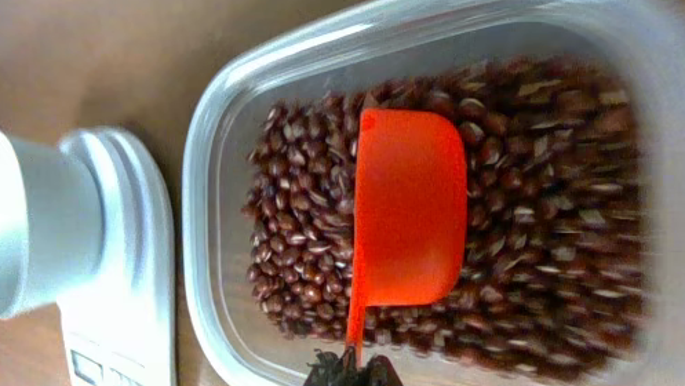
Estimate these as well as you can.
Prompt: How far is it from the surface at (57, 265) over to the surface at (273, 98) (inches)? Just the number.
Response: 7.9

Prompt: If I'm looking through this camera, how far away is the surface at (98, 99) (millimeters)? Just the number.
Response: 403

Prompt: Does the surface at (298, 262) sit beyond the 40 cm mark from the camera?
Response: Nope

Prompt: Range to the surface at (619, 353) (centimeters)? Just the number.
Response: 10.9

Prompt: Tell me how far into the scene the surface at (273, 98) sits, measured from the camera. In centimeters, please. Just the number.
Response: 16.3

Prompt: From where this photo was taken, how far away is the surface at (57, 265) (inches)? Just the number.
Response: 10.8

